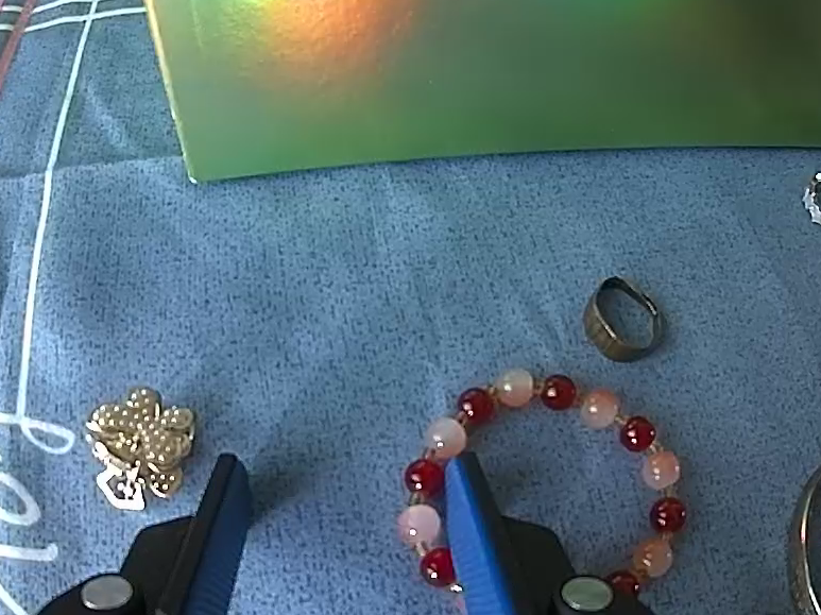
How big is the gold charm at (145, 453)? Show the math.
Real size ≈ 2.2 cm
Edge pixels: (132, 389), (155, 495)
Size in the image = sqrt((155 - 132)^2 + (495 - 389)^2) = 108 px
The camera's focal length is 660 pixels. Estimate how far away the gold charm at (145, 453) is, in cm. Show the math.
Depth = focal length * real size / size in the image = 660 * 2.2 / 108 = 13.4 cm
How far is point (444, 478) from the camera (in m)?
0.125
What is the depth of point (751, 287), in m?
0.154
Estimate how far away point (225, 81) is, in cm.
14.0
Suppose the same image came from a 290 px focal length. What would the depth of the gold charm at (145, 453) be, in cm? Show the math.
Depth = focal length * real size / size in the image = 290 * 2.2 / 108 = 5.9 cm
